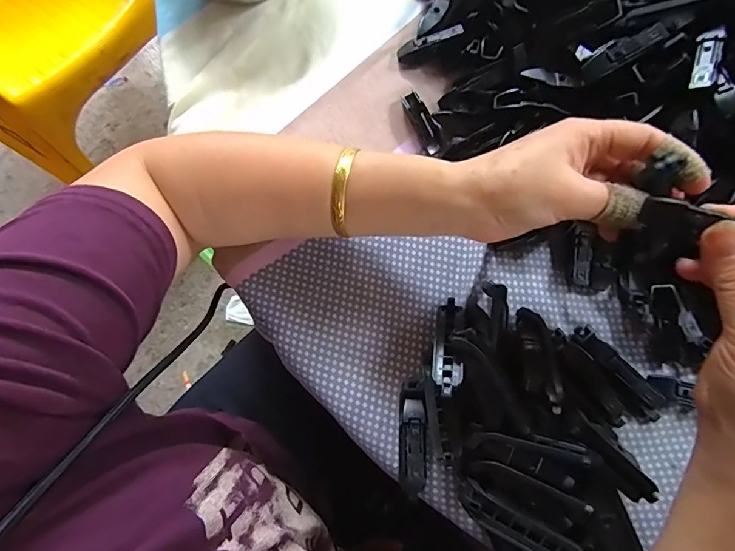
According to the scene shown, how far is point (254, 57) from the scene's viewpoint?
0.361 m

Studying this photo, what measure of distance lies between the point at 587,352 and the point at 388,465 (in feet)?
0.501

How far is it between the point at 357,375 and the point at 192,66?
0.288m

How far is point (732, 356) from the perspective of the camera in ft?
0.612

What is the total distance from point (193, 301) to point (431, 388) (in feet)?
3.279

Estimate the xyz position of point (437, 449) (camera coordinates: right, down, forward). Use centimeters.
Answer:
(4.4, 10.9, 26.8)

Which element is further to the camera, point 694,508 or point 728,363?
point 694,508

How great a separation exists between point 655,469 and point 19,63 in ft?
4.404

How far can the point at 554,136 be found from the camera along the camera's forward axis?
228mm

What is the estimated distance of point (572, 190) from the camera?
213 millimetres

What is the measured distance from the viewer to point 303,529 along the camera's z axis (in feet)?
1.024

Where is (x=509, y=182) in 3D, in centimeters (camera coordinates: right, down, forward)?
(7.2, -4.7, 21.6)

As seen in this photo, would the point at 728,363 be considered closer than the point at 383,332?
Yes

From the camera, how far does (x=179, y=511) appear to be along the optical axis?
0.755ft

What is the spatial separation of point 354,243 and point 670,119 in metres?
0.226

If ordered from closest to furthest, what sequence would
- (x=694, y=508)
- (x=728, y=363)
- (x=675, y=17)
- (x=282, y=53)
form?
(x=728, y=363), (x=694, y=508), (x=675, y=17), (x=282, y=53)

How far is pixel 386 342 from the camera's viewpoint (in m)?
0.305

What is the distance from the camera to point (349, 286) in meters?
0.315

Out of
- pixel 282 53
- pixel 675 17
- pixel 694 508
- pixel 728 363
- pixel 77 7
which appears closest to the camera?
pixel 728 363

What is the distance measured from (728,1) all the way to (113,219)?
0.395 meters

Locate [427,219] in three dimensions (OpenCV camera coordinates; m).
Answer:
(0.034, -0.032, 0.242)

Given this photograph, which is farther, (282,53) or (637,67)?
(282,53)

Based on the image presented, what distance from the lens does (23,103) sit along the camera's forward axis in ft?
2.903
